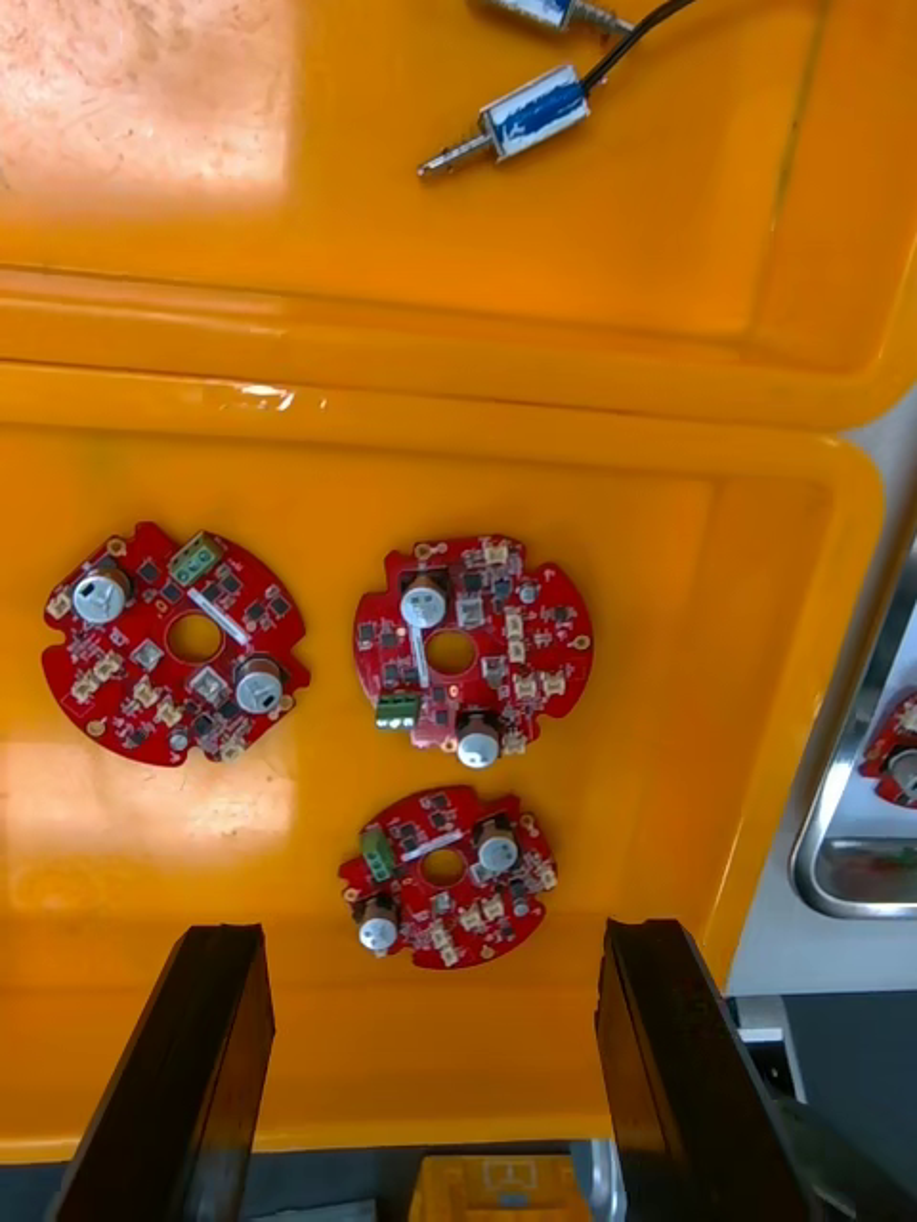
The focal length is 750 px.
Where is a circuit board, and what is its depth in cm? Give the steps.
Position in the image: (123, 676)
Endpoints: (89, 558), (256, 739)
Apparent span = √((256 - 89)² + (739 - 558)²) = 246 px
Actual span ≈ 9.1 cm
Depth = focal length × actual span / apparent span = 750 × 9.1 / 246 = 27.7 cm
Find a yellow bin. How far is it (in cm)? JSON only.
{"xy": [243, 273], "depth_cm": 23.9}
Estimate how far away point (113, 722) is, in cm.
27.8
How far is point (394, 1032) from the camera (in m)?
0.341
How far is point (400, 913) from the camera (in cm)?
33.1
